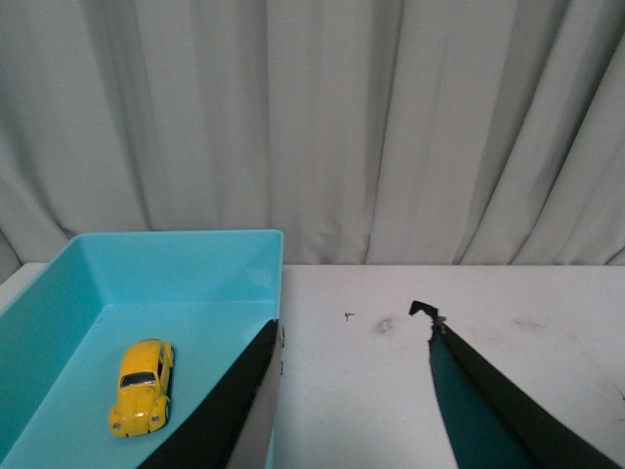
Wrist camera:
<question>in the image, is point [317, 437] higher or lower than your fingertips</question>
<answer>Lower</answer>
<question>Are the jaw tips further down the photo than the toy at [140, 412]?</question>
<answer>No</answer>
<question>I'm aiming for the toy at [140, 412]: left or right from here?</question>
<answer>Left</answer>
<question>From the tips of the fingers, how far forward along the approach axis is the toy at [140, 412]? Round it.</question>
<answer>5 inches</answer>
